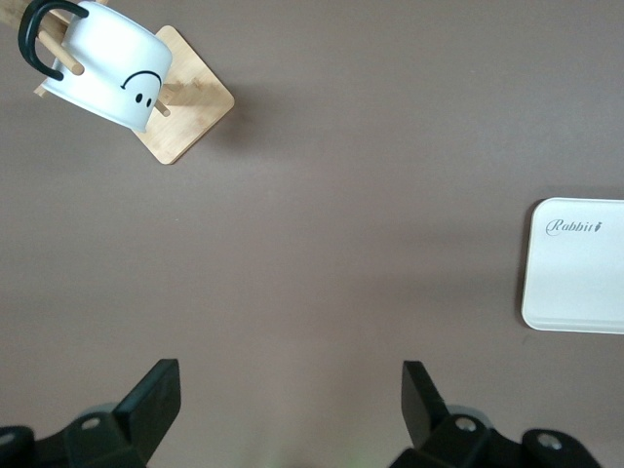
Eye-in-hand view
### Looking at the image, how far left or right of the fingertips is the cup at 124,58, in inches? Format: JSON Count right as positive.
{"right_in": -6.2}

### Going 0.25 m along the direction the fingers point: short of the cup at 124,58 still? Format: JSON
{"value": false}

